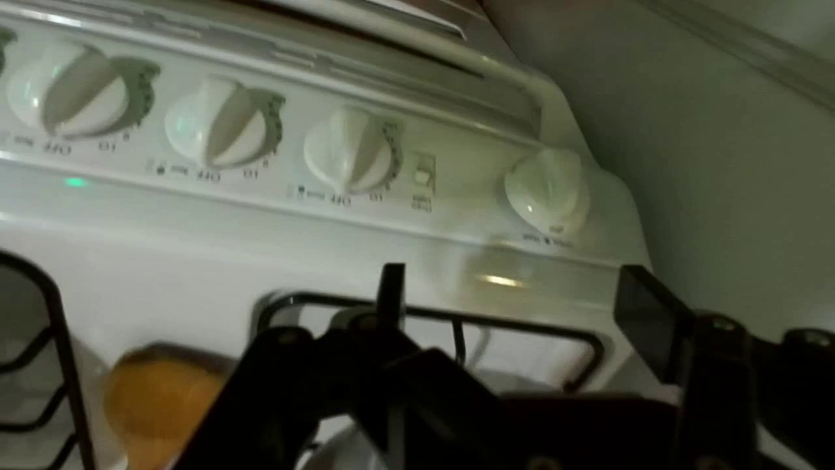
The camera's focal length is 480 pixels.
distance the large knob at pixel (68, 90) and the oven knob at pixel (216, 123)
(Unit: millimeters) Number only.

68

What's the grasp width for the large knob at pixel (68, 90), in millimeters? Number only.

50

Let me know whether the oven knob at pixel (216, 123) exceeds 80 millimeters in width.

No.

